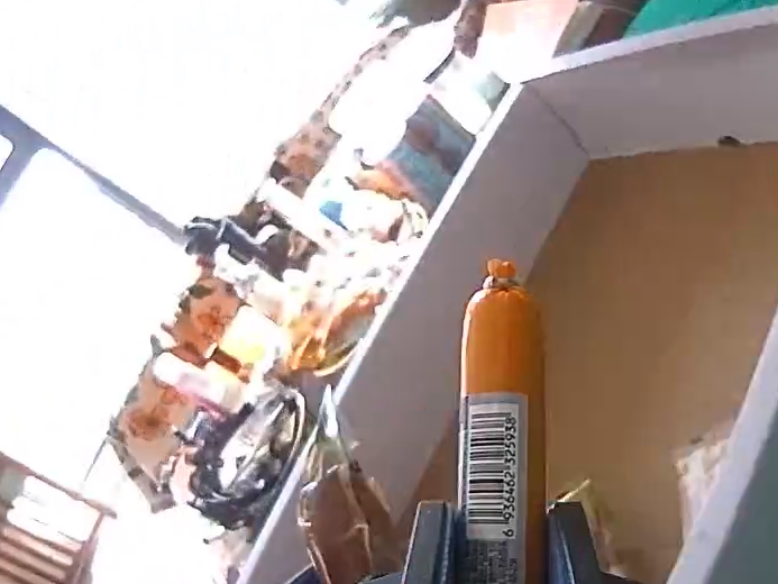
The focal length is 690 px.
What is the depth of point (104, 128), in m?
2.656
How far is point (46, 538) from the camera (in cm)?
233.0
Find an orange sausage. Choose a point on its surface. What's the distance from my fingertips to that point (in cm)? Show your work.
Where the fingertips would meet: at (492, 535), depth ≈ 12.9 cm
Orange sausage: at (500, 582), depth ≈ 11.0 cm
Forward = object depth − fingertip depth = 11.0 − 12.9 = -1.9 cm
Right of the fingertips ≈ 0.1 cm
Down from the fingertips ≈ 0.3 cm
Total distance = √(forward² + right² + down²) = √((-1.9)² + 0.1² + 0.3²) = 1.9 cm
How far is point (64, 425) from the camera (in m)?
2.748
